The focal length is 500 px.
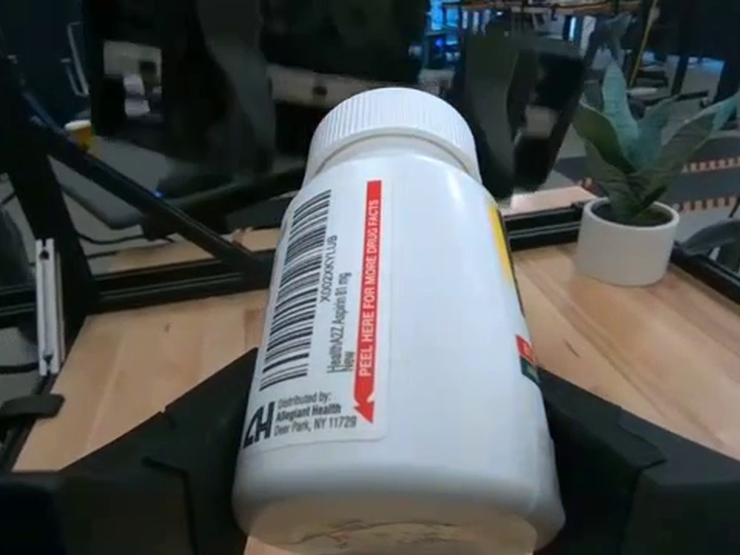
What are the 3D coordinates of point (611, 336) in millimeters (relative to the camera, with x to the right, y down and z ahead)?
(242, 60, 519)

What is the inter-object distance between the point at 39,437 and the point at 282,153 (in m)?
0.395

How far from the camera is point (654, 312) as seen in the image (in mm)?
552

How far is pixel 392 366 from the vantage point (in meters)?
0.070

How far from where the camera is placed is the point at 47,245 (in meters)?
0.537

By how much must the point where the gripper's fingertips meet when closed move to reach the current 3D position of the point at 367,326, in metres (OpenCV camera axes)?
(-0.003, -0.012, -0.036)

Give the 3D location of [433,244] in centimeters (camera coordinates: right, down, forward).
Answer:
(1.0, -0.6, 8.4)

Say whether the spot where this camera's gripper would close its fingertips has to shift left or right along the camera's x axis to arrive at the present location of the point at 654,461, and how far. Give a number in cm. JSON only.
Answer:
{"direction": "right", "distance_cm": 3.2}

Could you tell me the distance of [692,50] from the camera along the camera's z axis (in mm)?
4096

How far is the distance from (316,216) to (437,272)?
0.026m

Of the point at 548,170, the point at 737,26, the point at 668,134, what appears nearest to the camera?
the point at 548,170

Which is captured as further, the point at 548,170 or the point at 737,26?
the point at 737,26

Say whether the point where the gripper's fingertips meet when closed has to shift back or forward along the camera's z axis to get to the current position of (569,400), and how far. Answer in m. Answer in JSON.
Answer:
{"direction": "back", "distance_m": 0.029}

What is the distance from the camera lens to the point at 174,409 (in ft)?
0.239

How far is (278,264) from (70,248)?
0.568 meters

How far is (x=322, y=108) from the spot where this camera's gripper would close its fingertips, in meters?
0.118

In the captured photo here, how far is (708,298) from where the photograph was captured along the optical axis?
0.570 m

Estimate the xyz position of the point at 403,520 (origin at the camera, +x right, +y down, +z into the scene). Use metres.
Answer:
(0.004, 0.032, 0.065)

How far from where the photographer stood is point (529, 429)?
7.1 cm

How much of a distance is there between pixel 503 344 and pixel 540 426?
13 millimetres

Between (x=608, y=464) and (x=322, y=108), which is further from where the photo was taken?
(x=322, y=108)

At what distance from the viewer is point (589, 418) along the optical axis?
0.074 meters

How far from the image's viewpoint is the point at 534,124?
20.8 cm

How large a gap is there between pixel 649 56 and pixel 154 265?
487.6 cm

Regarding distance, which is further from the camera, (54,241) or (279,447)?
(54,241)

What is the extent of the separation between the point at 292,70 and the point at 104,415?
1.312 ft

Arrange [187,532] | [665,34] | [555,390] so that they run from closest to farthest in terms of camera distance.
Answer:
[187,532]
[555,390]
[665,34]
